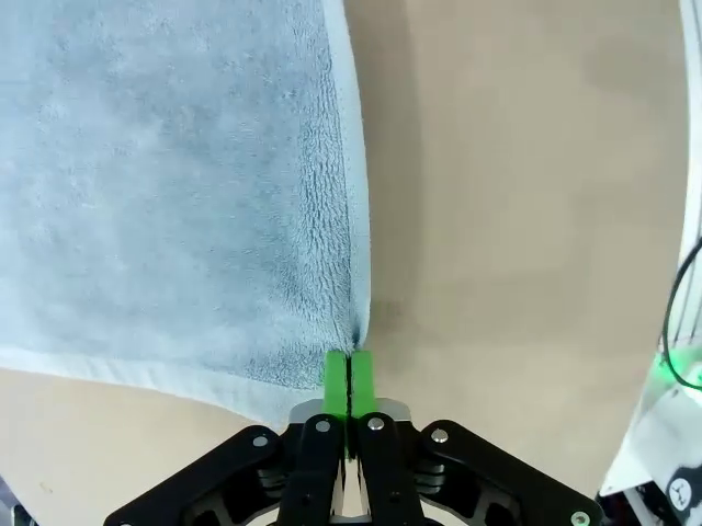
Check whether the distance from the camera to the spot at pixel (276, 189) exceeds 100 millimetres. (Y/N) Y
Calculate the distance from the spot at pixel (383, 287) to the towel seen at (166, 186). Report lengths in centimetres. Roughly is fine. 11
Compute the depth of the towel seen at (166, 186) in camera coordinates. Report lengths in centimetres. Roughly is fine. 16
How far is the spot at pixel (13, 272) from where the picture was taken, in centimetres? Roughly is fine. 18
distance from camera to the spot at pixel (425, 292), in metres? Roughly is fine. 0.18
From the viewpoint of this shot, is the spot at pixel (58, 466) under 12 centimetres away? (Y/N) N
